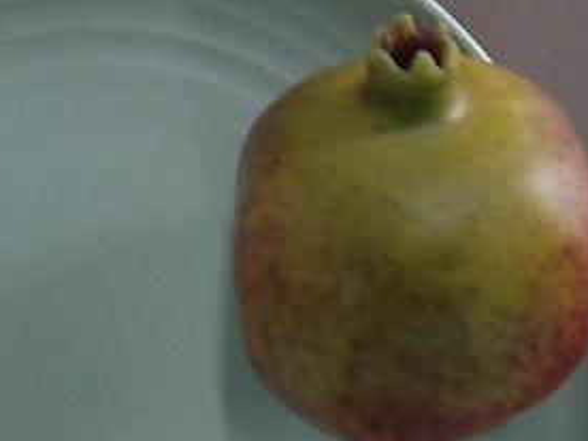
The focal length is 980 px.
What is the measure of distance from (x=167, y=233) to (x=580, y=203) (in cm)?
10.0

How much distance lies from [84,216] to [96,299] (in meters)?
0.020

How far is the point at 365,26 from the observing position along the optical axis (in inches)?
9.06

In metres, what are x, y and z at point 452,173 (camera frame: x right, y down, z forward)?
(0.028, -0.008, 0.173)

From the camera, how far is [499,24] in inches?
9.84

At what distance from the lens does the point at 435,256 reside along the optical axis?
0.569ft

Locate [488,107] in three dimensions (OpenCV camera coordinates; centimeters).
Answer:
(3.6, -2.1, 17.7)

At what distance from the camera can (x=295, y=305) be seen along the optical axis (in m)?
0.182

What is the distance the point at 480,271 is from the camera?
17.6cm

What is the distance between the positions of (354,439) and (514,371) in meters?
0.036

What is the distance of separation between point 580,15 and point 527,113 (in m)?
0.084

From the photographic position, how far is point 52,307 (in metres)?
0.236

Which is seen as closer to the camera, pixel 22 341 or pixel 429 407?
pixel 429 407

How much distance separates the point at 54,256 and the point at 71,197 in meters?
0.014

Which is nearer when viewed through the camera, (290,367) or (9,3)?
(290,367)

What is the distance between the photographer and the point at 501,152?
176 millimetres

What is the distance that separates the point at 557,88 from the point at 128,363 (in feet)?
0.417

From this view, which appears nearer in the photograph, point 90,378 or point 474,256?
point 474,256

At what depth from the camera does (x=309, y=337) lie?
7.22 inches

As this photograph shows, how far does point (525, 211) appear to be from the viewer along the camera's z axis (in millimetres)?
178

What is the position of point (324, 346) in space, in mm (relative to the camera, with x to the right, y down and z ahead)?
(6, 23, 183)
